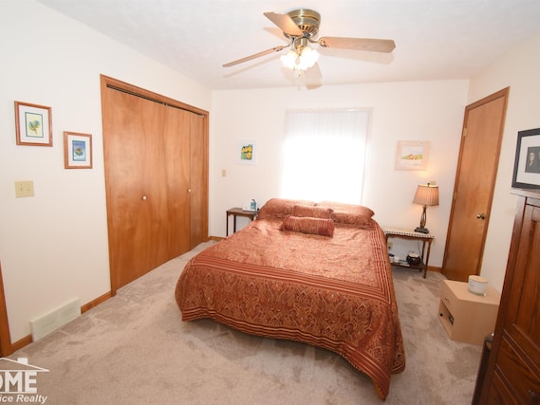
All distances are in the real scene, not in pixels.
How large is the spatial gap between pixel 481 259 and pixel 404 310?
0.90 meters

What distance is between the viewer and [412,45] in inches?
94.5

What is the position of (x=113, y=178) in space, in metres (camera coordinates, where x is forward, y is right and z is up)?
(2.57, -1.57, 0.24)

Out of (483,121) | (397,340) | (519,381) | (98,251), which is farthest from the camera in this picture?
(483,121)

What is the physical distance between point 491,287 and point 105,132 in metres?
3.74

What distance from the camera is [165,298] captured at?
2.62 meters

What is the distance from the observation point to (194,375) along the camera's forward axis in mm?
1720

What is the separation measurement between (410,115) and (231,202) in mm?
2827

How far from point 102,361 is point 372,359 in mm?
1776

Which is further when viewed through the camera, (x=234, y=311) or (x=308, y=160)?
(x=308, y=160)

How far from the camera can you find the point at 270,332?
1940mm

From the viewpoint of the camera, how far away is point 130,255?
286cm

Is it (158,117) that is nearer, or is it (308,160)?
(158,117)

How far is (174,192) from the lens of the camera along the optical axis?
3.48 meters

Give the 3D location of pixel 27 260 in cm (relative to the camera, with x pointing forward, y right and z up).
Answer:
(186, -179, -43)

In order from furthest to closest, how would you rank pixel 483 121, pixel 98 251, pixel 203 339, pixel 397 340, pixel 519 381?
pixel 483 121
pixel 98 251
pixel 203 339
pixel 397 340
pixel 519 381

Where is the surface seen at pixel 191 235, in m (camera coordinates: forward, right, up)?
(3.97, -1.21, -0.51)

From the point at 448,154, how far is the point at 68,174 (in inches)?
163

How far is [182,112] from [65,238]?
211 cm

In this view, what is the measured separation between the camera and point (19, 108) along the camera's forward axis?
172 centimetres

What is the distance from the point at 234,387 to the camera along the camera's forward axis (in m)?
1.65

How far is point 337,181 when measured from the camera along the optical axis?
3803 mm

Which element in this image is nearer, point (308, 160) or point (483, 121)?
point (483, 121)
